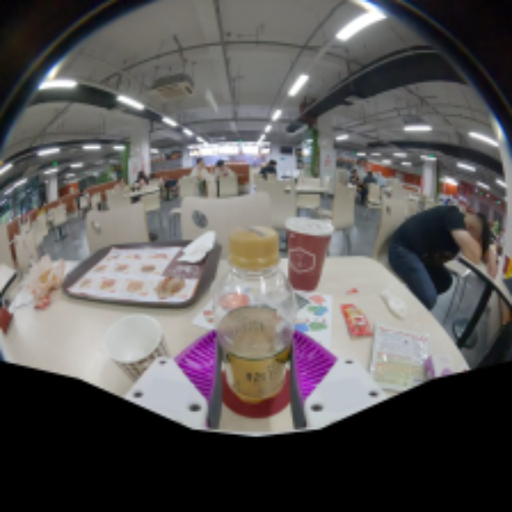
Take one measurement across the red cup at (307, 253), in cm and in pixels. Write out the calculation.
Actual span ≈ 6.5 cm
Endpoints: (289, 253), (325, 253)
Span in the image = 325 − 289 = 36 px
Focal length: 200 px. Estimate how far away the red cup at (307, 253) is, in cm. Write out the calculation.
Distance from the camera = focal length × actual span / span in the image = 200 × 6.5 / 36 = 36.1 cm
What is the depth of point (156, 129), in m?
5.778
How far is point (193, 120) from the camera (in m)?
5.836
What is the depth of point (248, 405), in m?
0.167
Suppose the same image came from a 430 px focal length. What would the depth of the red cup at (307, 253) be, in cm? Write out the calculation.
Distance from the camera = focal length × actual span / span in the image = 430 × 6.5 / 36 = 77.6 cm
